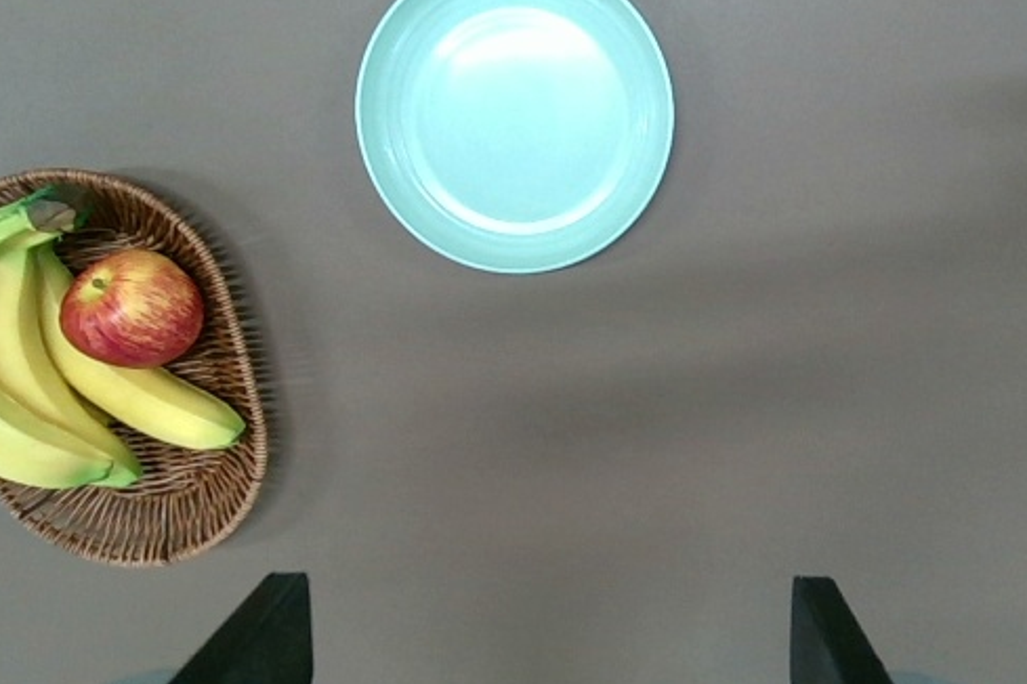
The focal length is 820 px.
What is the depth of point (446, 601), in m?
0.603
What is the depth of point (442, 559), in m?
0.596
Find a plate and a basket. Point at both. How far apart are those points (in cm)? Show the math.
Plate: at (511, 82), depth ≈ 51.7 cm
Basket: at (190, 498), depth ≈ 57.4 cm
Gap in the image plane ≈ 36.5 cm
Depth gap = 57.4 − 51.7 = 5.7 cm
Total distance = √(gap in the image plane² + depth gap²) = √(36.5² + 5.7²) = 36.9 cm
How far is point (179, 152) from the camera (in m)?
0.534
